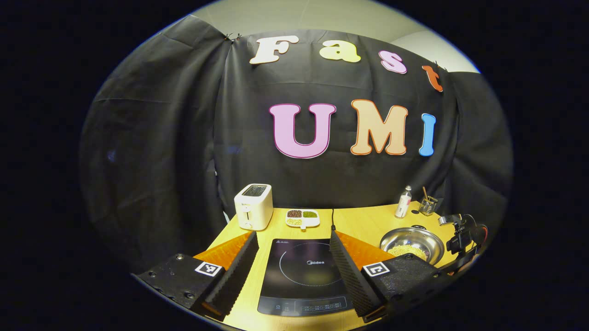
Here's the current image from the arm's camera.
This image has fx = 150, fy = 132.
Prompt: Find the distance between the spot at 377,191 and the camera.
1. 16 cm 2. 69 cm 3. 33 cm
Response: 2.

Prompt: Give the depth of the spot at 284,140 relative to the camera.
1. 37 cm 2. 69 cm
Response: 2.

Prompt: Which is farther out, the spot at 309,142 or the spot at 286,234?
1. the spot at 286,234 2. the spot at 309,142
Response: 2.

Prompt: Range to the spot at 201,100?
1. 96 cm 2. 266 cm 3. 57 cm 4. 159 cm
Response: 3.

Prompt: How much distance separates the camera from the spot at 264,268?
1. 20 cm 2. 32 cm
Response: 2.

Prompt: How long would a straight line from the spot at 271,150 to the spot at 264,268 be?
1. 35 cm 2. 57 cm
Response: 2.

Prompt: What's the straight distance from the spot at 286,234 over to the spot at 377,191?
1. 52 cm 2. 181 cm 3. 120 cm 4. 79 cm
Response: 1.

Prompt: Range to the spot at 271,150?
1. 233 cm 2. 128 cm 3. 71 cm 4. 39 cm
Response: 3.

